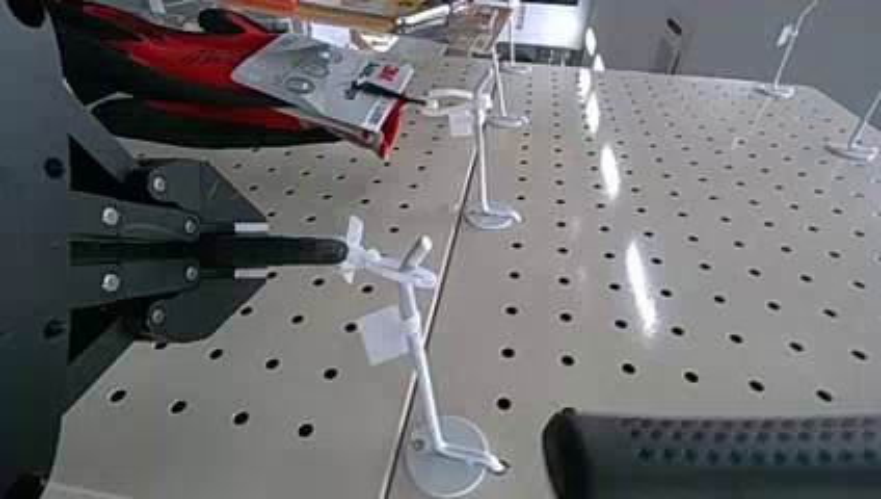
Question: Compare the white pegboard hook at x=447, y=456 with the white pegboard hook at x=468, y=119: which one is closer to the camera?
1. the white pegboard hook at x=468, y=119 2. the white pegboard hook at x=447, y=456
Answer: 2. the white pegboard hook at x=447, y=456

